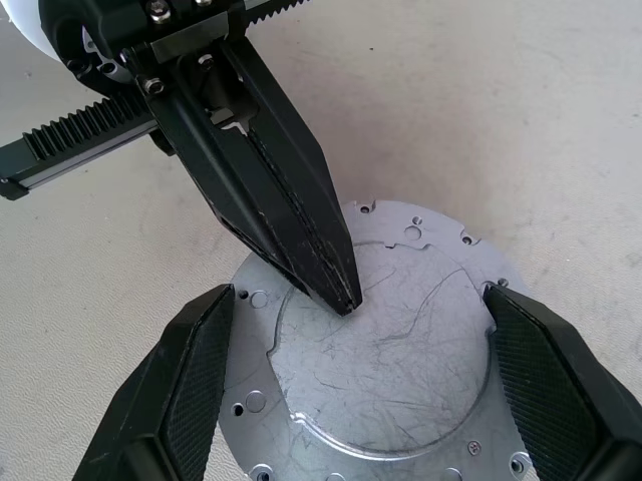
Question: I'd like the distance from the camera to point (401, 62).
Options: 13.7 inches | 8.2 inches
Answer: 8.2 inches

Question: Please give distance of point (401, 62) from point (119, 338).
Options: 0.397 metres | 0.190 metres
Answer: 0.190 metres

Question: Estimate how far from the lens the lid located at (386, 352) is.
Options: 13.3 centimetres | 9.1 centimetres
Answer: 9.1 centimetres

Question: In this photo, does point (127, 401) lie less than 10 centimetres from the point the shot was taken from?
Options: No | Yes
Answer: Yes

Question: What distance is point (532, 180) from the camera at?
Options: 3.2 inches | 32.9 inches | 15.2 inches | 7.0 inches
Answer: 7.0 inches

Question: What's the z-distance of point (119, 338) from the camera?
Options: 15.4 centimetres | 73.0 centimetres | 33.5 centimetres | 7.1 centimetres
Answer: 15.4 centimetres

